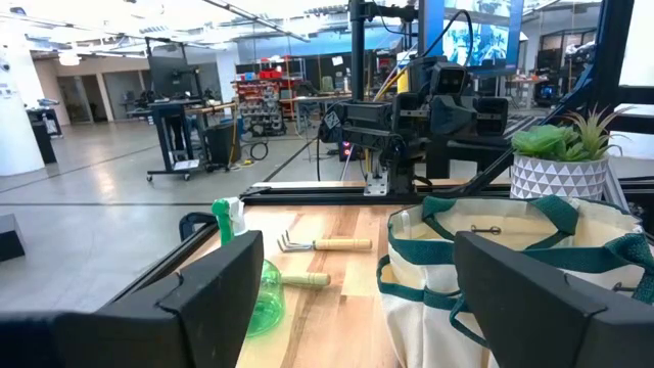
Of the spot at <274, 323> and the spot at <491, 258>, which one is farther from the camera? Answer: spot at <274, 323>
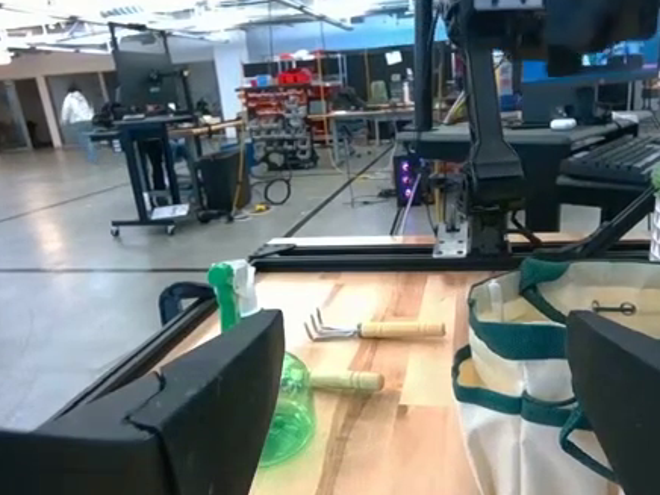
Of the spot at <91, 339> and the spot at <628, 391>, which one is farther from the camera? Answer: spot at <91, 339>
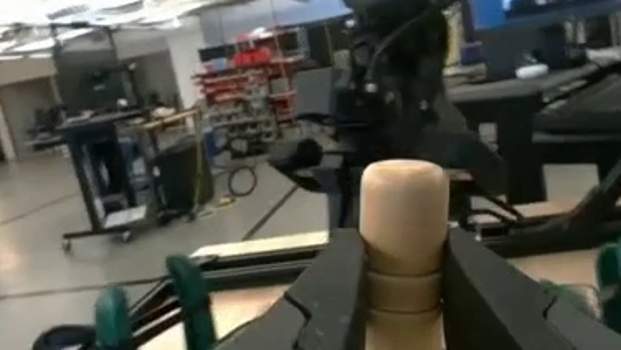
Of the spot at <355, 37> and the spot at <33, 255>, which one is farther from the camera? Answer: spot at <33, 255>
